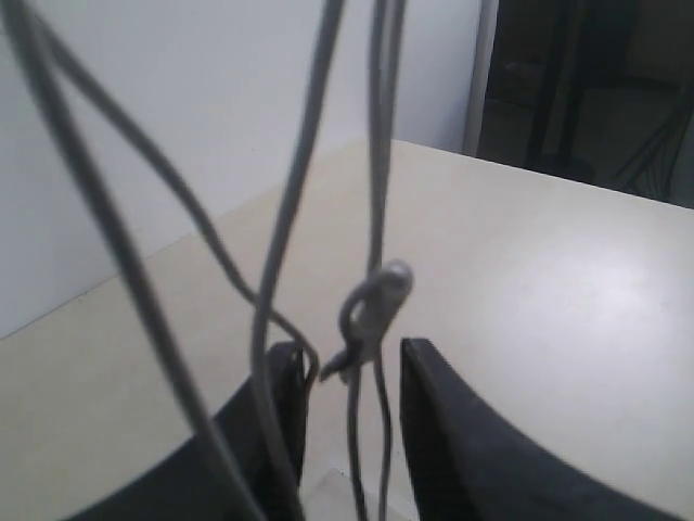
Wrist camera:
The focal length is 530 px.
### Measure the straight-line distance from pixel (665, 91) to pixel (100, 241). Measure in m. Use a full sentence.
The vector from pixel (665, 91) to pixel (100, 241) has a length of 3.28 metres.

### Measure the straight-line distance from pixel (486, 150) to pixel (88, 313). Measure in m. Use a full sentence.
The vector from pixel (486, 150) to pixel (88, 313) has a length of 2.29 metres.

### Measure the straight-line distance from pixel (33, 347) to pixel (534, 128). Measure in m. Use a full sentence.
The vector from pixel (33, 347) to pixel (534, 128) has a length of 2.19 metres.

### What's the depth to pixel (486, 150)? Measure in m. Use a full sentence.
Looking through the camera, pixel (486, 150) is about 2.61 metres away.

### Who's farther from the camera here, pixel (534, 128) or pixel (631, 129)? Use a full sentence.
Measured from the camera, the farther of pixel (534, 128) and pixel (631, 129) is pixel (631, 129).

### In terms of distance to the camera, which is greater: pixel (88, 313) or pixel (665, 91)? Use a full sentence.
Measured from the camera, the farther of pixel (88, 313) and pixel (665, 91) is pixel (665, 91).

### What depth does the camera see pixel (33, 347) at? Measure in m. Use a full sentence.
Pixel (33, 347) has a depth from the camera of 0.56 metres.

